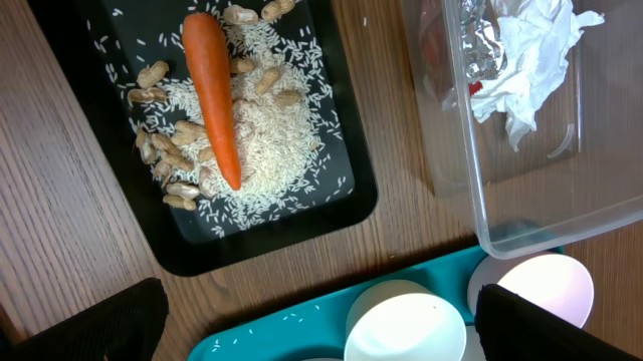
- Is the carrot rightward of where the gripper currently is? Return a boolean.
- false
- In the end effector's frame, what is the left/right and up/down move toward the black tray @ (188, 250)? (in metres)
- left: 0.120 m, down: 0.111 m
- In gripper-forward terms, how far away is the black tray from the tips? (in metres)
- around 0.163 m
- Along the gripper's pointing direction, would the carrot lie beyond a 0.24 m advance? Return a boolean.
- false
